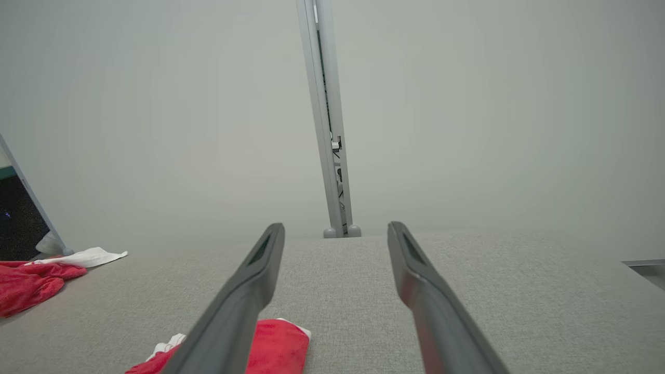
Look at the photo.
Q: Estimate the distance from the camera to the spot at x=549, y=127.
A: 23.2 inches
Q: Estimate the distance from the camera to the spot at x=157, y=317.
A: 12.1 inches
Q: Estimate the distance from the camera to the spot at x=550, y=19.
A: 20.3 inches
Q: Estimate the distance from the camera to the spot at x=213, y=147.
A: 27.1 inches
